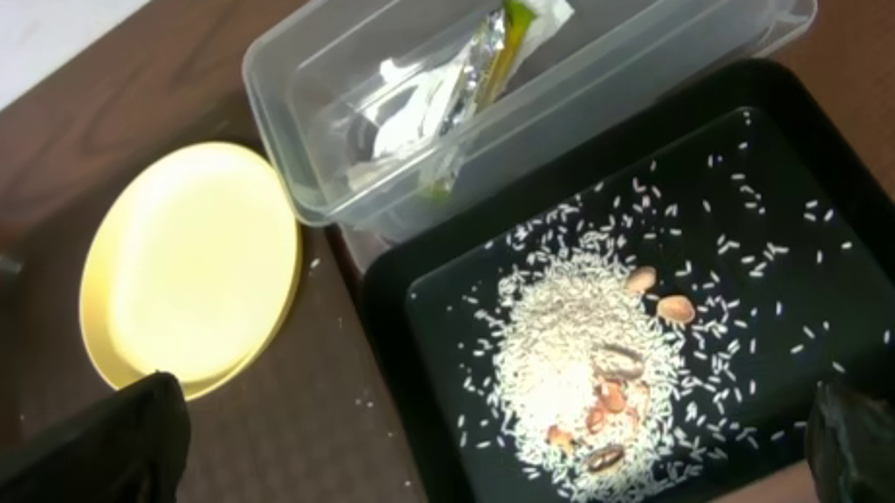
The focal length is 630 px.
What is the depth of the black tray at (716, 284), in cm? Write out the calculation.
True size ≈ 28.1 cm
Edge pixels: (406, 423), (893, 206)
Size in the image = sqrt((893 - 406)^2 + (423 - 206)^2) = 533 px
Distance from the camera = focal length * true size / size in the image = 630 * 28.1 / 533 = 33.2 cm
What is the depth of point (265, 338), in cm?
40.9
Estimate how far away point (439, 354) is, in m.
0.380
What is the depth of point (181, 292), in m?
0.452
